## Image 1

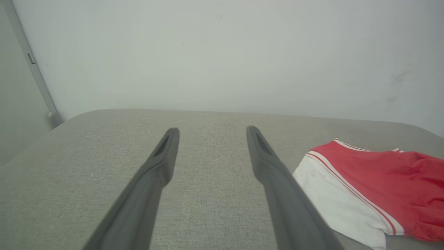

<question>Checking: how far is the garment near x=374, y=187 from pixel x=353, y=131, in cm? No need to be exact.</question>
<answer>20</answer>
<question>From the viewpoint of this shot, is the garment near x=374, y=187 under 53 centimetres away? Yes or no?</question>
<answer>Yes</answer>
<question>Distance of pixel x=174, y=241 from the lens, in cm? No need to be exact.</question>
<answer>20</answer>
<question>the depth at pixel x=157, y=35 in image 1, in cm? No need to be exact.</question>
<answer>56</answer>
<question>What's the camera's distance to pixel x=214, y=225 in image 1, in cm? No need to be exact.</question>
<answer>21</answer>
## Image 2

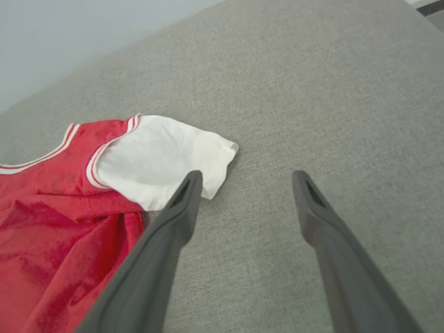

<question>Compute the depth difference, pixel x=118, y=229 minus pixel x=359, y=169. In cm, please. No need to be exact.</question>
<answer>3</answer>
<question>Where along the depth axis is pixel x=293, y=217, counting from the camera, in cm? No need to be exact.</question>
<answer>17</answer>
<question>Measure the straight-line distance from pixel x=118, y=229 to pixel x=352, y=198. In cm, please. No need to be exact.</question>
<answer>19</answer>
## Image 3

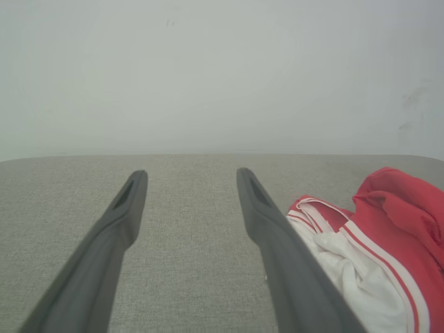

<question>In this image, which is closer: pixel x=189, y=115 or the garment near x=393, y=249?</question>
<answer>garment near x=393, y=249</answer>
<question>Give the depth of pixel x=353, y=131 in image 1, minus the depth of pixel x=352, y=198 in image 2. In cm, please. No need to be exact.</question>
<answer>27</answer>
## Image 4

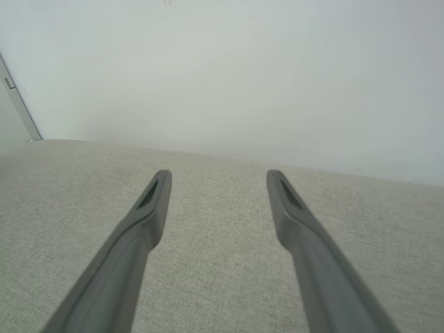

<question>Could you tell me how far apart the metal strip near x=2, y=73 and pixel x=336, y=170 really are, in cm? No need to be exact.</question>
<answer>105</answer>
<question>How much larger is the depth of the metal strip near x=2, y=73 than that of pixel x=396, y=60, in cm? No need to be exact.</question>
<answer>35</answer>
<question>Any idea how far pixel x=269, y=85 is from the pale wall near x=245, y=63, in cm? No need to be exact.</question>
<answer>7</answer>
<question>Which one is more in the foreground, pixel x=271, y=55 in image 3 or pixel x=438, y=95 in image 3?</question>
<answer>pixel x=271, y=55 in image 3</answer>
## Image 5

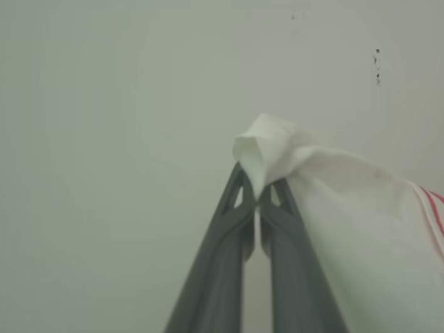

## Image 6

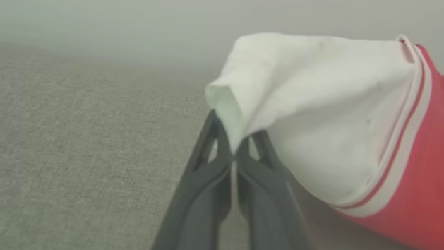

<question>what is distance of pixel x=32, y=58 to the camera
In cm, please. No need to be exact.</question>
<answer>32</answer>
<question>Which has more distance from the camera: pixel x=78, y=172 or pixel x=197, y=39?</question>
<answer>pixel x=197, y=39</answer>
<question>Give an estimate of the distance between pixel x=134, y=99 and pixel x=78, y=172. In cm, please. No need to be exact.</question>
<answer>9</answer>
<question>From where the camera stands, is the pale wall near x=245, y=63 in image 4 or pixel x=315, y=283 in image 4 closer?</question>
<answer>pixel x=315, y=283 in image 4</answer>
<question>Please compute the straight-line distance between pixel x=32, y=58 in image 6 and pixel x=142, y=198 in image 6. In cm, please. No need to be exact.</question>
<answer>19</answer>
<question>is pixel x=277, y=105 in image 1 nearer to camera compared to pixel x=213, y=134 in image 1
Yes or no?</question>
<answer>No</answer>
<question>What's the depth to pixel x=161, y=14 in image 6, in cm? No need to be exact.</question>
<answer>45</answer>
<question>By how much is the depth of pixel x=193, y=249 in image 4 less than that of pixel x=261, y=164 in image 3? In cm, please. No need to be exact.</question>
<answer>22</answer>
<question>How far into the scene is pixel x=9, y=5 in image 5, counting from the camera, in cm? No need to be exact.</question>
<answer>41</answer>
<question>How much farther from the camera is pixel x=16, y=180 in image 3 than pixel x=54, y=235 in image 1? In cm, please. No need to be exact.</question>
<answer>16</answer>
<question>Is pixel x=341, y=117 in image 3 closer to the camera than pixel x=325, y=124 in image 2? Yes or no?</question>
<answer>No</answer>
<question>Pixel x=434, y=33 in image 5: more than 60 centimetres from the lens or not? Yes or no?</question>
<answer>No</answer>
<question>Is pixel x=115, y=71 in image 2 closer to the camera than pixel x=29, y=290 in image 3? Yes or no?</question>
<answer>No</answer>
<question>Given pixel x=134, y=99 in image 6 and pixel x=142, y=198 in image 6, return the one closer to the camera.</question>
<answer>pixel x=142, y=198 in image 6</answer>
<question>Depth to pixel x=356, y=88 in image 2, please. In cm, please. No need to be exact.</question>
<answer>20</answer>
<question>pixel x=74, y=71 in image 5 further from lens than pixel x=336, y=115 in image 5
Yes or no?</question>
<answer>Yes</answer>
